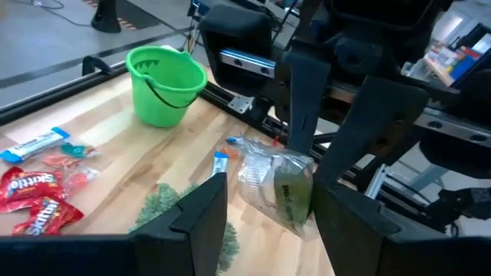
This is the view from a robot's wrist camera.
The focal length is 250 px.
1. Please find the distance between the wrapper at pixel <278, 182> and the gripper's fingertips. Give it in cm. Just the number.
0.8
